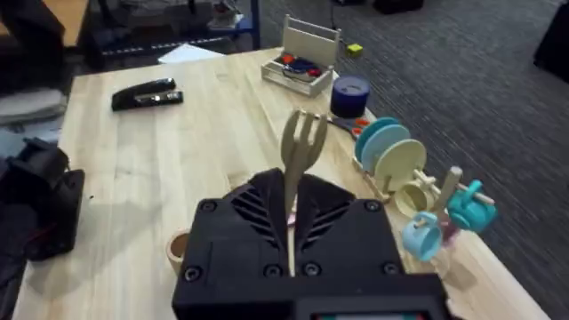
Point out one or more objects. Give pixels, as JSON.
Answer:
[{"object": "fork", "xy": [300, 148]}]

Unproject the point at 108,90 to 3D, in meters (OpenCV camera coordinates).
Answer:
(-0.499, -0.181, 0.898)

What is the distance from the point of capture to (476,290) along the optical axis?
20.52 inches

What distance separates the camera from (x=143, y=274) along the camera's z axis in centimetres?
53.2

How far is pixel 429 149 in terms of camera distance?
2011 millimetres

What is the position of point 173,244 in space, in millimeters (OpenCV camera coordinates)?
(-181, 140, 514)

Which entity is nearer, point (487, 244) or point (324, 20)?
point (487, 244)

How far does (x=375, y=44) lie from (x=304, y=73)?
237.2 centimetres

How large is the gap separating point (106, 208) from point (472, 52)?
3196 millimetres

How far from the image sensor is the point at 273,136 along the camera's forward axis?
0.783 m

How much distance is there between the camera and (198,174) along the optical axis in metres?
0.691

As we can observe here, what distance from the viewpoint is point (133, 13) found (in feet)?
6.311

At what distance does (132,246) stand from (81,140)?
344mm

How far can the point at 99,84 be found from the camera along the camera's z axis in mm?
922

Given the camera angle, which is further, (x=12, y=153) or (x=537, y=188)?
(x=537, y=188)

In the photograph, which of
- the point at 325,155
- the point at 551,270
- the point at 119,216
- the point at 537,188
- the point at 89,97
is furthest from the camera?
the point at 537,188

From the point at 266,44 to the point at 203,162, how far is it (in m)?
2.255

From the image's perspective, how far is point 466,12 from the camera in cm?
356.3
